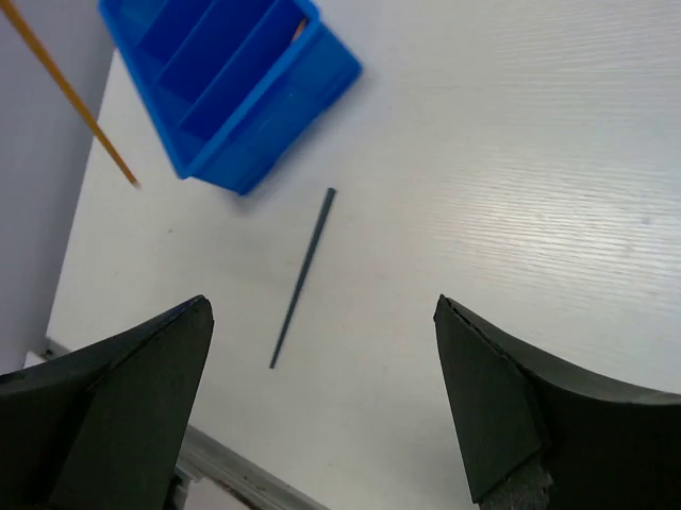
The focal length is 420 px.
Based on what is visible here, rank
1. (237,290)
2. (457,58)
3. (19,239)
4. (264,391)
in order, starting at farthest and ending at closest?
(19,239), (237,290), (264,391), (457,58)

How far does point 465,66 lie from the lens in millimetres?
352

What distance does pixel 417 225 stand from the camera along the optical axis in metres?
0.355

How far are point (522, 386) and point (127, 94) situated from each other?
71.6cm

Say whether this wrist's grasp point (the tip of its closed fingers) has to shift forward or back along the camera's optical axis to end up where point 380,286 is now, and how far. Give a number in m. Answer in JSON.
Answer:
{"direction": "forward", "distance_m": 0.216}

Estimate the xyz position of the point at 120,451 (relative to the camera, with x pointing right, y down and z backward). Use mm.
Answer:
(-47, 41, -88)

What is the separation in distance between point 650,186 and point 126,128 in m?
0.649

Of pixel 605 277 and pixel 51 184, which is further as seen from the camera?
pixel 51 184

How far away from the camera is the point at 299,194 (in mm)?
427

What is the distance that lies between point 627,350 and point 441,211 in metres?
0.163

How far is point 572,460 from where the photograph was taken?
0.205 ft

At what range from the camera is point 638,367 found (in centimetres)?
26.3

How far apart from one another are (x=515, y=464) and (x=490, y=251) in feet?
0.843

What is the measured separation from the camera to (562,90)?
0.310m

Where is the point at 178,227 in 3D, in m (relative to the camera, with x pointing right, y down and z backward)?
(-0.204, -0.042, -0.523)

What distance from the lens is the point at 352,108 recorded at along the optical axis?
16.04 inches

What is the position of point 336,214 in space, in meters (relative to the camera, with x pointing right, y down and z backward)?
(-0.004, -0.045, -0.400)

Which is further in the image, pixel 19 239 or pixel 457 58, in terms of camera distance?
pixel 19 239

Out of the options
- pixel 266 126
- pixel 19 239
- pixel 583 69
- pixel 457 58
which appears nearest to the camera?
pixel 583 69

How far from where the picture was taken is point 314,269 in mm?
405

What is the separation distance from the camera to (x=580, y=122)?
301 millimetres

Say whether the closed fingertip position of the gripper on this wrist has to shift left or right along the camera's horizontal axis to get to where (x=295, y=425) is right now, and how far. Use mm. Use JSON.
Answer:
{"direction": "left", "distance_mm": 37}

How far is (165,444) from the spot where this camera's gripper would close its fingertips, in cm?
6.5

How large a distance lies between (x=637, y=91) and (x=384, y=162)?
0.633 ft

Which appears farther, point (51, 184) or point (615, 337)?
point (51, 184)

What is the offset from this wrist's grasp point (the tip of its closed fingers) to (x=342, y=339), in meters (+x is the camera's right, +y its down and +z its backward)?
(0.007, 0.054, -0.229)

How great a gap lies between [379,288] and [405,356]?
62mm
